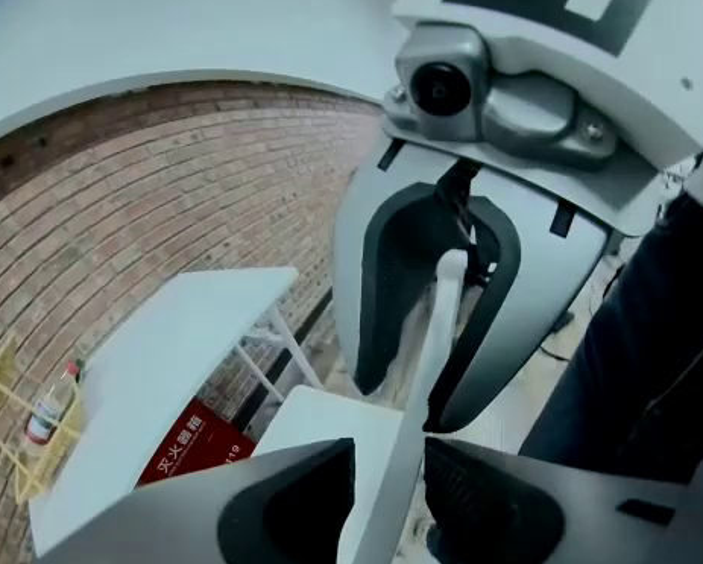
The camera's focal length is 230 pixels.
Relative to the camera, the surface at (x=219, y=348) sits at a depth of 14.2 inches.
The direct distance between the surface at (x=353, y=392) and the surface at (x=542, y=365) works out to 40.7 inches.
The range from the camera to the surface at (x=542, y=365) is 35.5 inches.
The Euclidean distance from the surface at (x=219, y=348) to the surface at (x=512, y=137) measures 17.2 inches.
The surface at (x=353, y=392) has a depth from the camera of 42.8 inches.
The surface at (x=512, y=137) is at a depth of 2.7 inches.
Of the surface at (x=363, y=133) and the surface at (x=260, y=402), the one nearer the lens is the surface at (x=260, y=402).
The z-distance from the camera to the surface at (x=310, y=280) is 60.8 inches.
